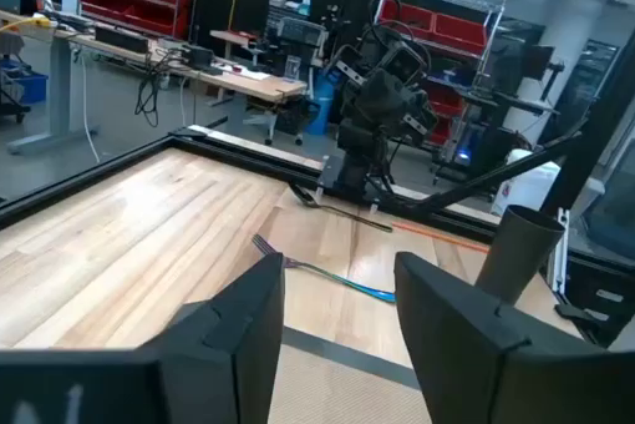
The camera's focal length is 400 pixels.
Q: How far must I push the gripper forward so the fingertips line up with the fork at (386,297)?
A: Estimated 342 mm.
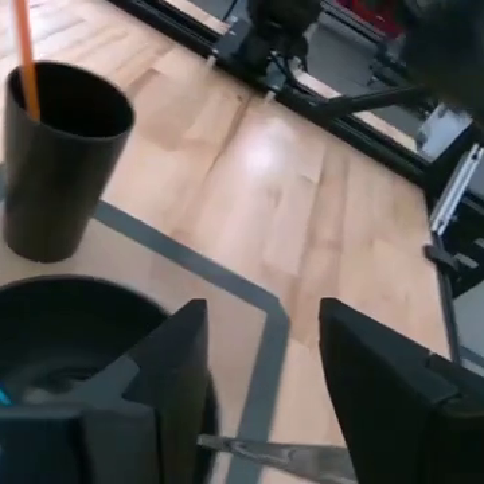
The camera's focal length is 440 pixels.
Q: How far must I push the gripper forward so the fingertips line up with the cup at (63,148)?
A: Estimated 154 mm.
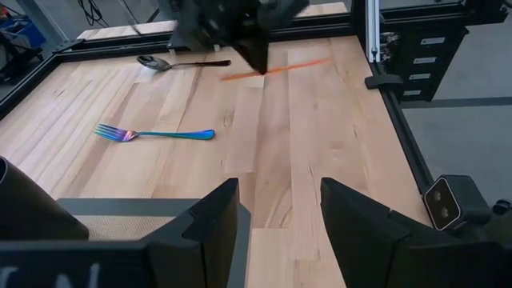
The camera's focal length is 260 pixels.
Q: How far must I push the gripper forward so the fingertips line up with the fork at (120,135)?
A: Estimated 312 mm.
